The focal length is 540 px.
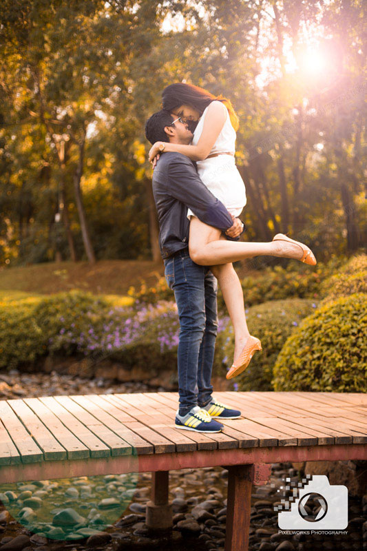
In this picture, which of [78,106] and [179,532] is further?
[78,106]

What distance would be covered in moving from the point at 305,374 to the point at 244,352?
5.52 feet

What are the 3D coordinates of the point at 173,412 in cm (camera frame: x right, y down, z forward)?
(-6, 85, 334)

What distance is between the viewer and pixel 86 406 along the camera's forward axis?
11.4 ft

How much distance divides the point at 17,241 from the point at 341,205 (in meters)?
17.6

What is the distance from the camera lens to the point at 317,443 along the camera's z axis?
8.91 feet

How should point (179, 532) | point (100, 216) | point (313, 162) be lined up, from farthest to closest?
point (100, 216) → point (313, 162) → point (179, 532)

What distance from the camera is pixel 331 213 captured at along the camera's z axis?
1215cm

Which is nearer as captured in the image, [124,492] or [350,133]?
[124,492]

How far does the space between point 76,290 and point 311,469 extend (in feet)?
19.4

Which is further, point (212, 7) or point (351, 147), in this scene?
point (351, 147)

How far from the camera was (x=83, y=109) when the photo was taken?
1501 cm

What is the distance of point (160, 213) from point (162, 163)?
308mm

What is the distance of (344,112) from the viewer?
741cm

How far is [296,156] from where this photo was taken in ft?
40.6

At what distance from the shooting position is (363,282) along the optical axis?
511 centimetres

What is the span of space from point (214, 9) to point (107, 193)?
49.8 feet

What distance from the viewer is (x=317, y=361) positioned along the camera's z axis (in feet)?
13.9

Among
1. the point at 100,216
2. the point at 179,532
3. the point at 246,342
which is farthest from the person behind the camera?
the point at 100,216

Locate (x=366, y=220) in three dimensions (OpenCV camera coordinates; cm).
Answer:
(348, -105, 1025)

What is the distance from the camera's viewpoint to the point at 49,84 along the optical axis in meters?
8.69

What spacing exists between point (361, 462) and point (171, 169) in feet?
8.31

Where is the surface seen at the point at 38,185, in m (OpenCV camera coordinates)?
(-5.98, -3.71, 22.31)
